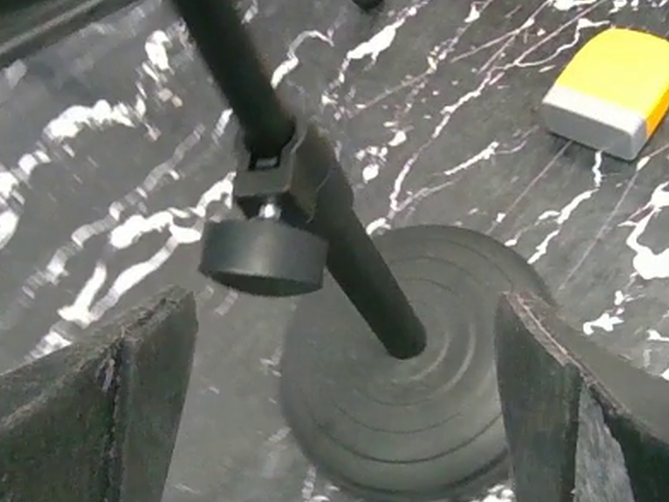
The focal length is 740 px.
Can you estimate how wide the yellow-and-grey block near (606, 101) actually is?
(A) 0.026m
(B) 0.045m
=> (B) 0.045m
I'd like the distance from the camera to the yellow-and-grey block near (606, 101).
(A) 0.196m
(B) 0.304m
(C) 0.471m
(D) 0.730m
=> (B) 0.304m
